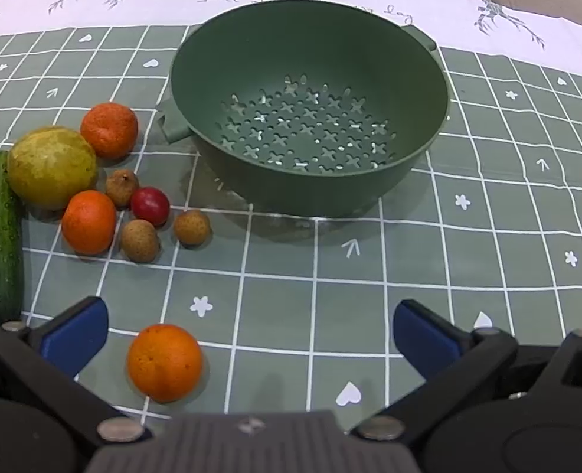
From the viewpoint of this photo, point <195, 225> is 0.29 m away.
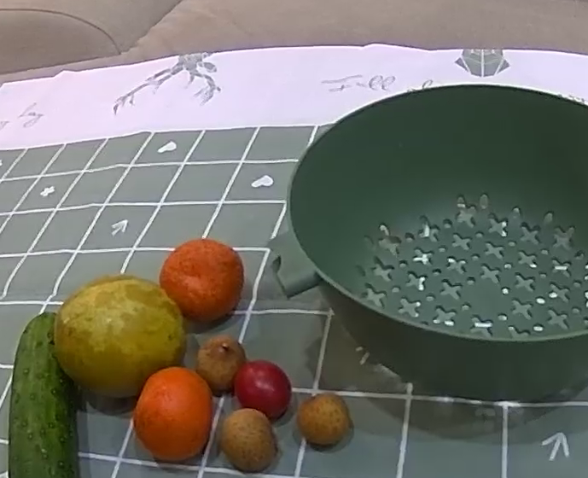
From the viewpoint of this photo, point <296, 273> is 0.26 m away.
